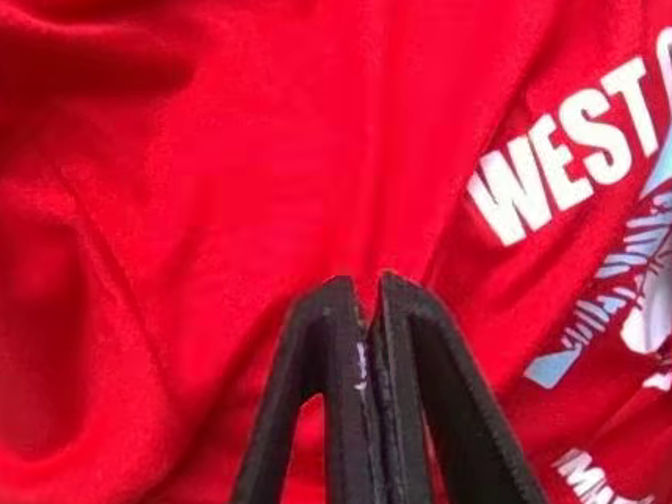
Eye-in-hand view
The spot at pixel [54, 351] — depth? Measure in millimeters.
Maybe 277 millimeters.
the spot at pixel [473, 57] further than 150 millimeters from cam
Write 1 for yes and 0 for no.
1
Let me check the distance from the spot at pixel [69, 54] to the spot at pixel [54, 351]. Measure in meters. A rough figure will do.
Somewhere around 0.08 meters.
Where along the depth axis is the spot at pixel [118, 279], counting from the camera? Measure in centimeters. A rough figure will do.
The camera is 27 centimeters from the spot at pixel [118, 279].
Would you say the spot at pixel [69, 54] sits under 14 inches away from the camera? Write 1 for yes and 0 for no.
1
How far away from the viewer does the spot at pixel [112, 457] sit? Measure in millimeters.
It's roughly 288 millimeters from the lens.
